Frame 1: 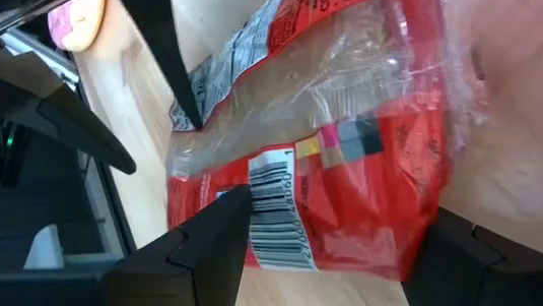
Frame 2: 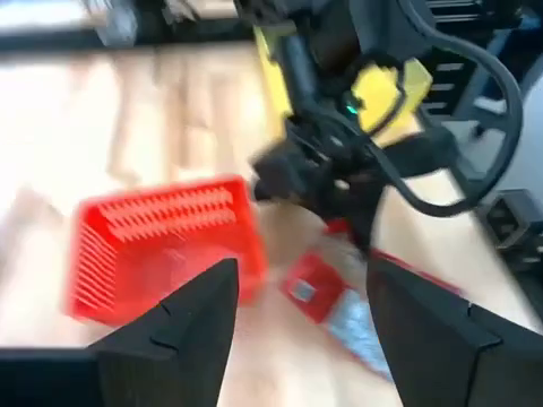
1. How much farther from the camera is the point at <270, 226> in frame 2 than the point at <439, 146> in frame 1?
30.7 cm
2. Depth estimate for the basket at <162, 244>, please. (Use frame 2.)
36.6 cm
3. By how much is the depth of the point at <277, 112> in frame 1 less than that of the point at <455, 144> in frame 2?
16.0 cm
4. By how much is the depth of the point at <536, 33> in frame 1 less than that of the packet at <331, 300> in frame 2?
23.2 cm
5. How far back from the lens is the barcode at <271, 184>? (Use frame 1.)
10.3 cm
